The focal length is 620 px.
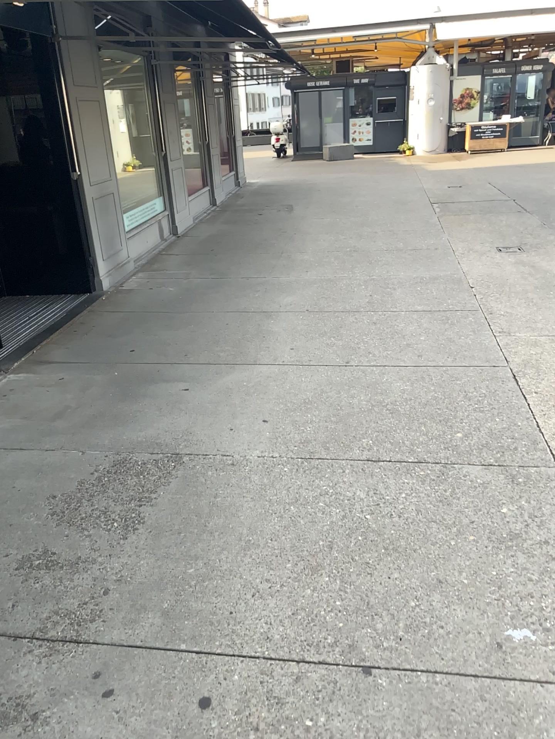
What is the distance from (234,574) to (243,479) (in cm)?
61

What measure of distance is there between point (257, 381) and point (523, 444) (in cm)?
153

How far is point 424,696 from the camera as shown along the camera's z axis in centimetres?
164

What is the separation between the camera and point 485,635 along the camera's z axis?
5.94 feet

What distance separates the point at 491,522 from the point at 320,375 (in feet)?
5.17

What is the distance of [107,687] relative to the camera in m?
1.72

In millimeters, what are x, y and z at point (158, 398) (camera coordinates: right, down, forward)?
(-668, 211, 3504)

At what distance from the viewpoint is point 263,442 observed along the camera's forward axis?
117 inches

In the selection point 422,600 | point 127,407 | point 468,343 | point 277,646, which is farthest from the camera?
point 468,343

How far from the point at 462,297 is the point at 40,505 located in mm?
3577

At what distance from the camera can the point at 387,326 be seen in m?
4.40

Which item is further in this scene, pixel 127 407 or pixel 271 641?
pixel 127 407

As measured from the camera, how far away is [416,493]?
2492mm

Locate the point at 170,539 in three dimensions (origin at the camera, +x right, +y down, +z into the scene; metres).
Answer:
(-0.40, 0.67, 2.31)

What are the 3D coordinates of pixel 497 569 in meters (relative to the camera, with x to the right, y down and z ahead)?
(0.74, 0.70, 2.06)

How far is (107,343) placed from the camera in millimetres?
4418

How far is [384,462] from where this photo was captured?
2.74 meters

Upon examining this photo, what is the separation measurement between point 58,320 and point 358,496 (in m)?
3.35

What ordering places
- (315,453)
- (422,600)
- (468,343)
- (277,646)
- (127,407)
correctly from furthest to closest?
(468,343), (127,407), (315,453), (422,600), (277,646)

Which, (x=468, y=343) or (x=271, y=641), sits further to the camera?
(x=468, y=343)

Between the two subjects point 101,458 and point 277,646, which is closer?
point 277,646

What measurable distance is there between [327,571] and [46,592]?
0.95 metres

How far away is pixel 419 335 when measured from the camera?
4.20 m
